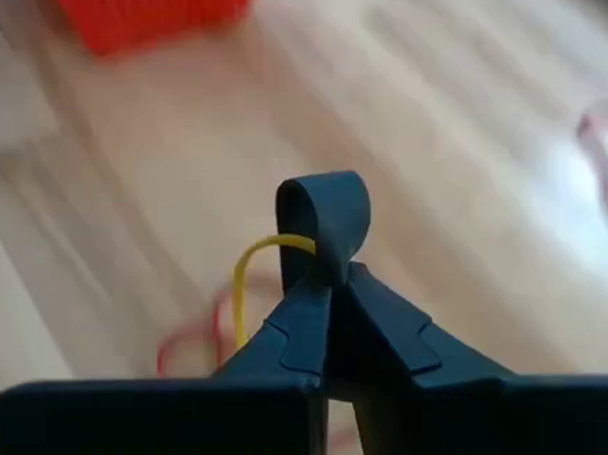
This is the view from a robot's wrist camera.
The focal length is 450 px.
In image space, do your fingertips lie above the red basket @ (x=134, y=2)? no
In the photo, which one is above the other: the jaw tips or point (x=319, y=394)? the jaw tips
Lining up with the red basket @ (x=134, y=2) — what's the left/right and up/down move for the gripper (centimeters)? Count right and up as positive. [-8.7, 7.3]
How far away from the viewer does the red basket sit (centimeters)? 20.5
